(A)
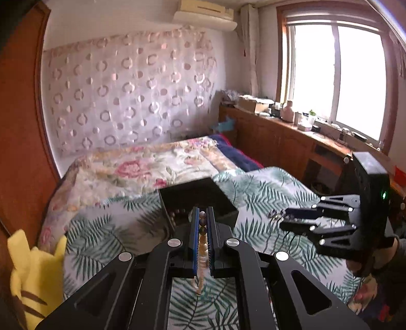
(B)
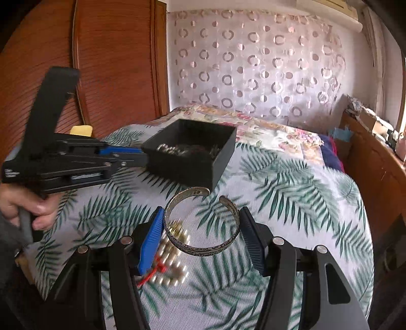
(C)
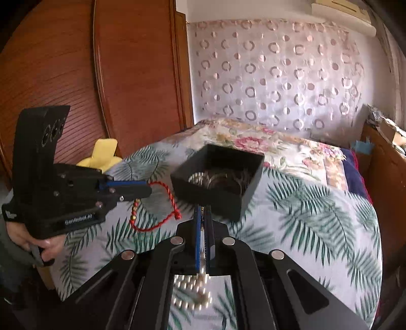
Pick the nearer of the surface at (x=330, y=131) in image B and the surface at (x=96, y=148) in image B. The surface at (x=96, y=148) in image B.
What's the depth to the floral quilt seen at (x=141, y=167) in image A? Approx. 108 cm.
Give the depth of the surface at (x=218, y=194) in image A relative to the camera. Approx. 35 cm.
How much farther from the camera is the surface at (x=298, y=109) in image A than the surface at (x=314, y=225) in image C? 125 cm.
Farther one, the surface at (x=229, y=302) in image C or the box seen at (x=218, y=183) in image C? The box seen at (x=218, y=183) in image C.
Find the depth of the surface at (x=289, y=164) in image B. Approx. 28 cm.
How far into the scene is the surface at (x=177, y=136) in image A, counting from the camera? Approx. 221 cm.
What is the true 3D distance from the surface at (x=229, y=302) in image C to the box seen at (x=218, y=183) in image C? Approx. 20 cm.
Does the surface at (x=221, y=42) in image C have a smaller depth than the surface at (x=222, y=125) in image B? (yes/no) No.
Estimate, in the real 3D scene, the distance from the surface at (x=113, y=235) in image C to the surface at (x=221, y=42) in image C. Approx. 229 cm.
